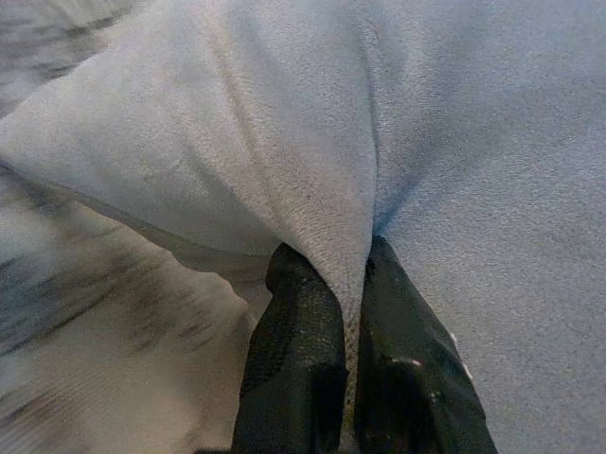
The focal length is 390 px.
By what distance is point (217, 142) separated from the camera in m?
0.09

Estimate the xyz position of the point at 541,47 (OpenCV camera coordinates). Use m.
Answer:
(0.063, -0.049, 0.103)

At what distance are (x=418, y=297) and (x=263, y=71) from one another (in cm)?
5.9

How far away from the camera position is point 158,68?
0.11 m

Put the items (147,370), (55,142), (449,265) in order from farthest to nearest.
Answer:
(147,370) → (55,142) → (449,265)

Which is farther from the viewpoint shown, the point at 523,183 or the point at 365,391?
the point at 523,183

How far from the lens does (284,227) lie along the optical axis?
7.4cm

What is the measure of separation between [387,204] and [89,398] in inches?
7.75

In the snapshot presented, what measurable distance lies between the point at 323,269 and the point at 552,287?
0.05m

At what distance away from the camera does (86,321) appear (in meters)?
0.22

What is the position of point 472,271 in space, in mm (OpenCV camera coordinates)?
(38, 10, 88)

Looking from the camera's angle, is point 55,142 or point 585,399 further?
point 55,142

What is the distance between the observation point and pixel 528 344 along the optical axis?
7.9 cm

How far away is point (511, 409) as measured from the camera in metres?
0.07

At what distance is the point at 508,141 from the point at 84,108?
0.13 meters

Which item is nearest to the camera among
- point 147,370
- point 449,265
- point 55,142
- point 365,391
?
point 365,391

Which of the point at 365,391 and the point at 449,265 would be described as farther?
the point at 449,265

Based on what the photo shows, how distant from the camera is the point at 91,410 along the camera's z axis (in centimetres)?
19.9

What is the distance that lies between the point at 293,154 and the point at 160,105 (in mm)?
46

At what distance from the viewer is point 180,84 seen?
0.10m

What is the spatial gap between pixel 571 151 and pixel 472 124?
2.5cm

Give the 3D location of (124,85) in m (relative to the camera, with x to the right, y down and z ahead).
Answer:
(-0.054, -0.043, 0.115)

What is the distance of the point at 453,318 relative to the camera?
3.27 inches
